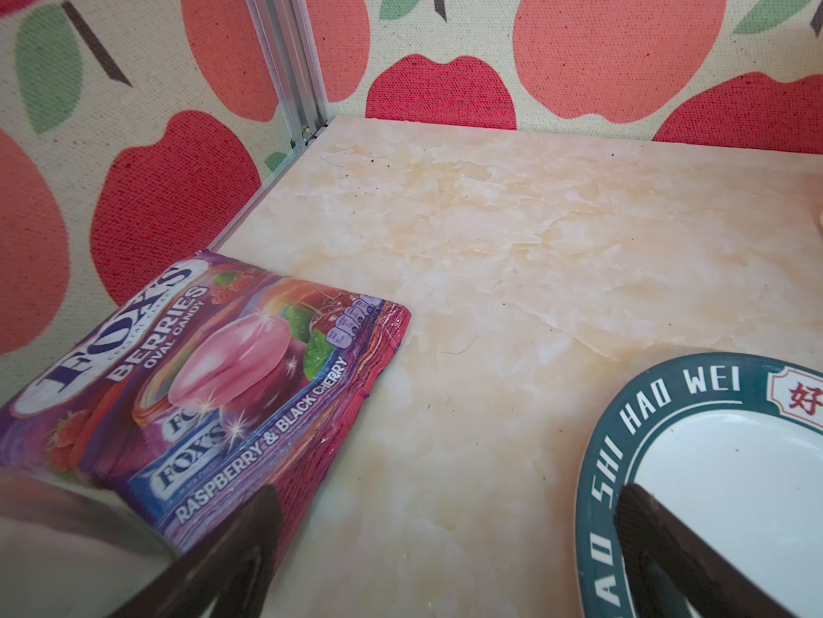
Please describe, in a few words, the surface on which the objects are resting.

A cream, marble-patterned tabletop

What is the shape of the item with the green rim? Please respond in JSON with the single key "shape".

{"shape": "round"}

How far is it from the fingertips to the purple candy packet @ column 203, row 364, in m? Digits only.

0.122

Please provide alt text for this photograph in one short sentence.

A gripper is positioned above a tabletop holding a packet of Fox's candy and a plate.

